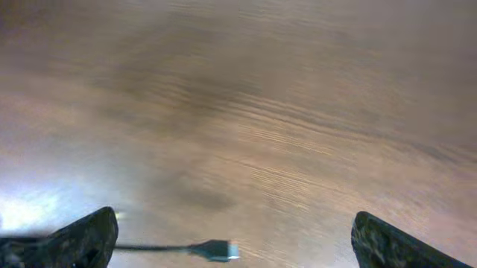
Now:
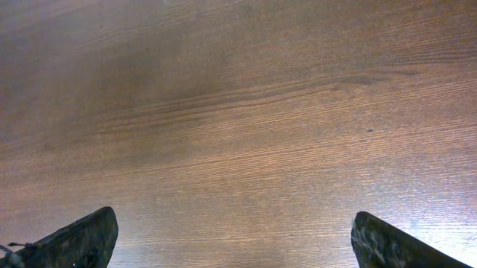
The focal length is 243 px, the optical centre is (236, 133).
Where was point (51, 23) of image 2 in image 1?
out of view
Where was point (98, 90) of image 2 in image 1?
[166, 51]
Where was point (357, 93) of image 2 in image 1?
[420, 162]
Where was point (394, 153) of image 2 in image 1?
[435, 238]
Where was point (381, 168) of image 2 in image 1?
hidden
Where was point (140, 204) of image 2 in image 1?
[164, 174]
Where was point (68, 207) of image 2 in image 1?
[96, 147]
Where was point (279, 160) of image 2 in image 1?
[314, 192]
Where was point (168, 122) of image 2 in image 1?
[221, 109]
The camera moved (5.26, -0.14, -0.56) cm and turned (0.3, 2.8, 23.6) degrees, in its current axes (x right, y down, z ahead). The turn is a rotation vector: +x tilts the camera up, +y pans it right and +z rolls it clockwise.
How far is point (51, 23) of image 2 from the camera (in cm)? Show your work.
Same point in image 1: out of view, so can't triangulate
Depth by eye ≈ 48.4 cm
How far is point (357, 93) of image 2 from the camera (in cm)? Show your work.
Same point in image 1: (420, 162)
Lens distortion: small
Without the rotation = (420, 162) rotated by (-0.3, -2.8, -23.6) degrees = (399, 91)
Parallax in x = 399 − 357 = 42 px
Pixels from centre = 399 − 236 = 163 px
Depth = (focal length × move right − pixels from centre × move ahead) ÷ parallax = (243 × 5.26 − 163 × (-0.56)) ÷ 42 = (1278.18 − (-91.28)) ÷ 42 = 1369.46 ÷ 42 = 32.6 cm
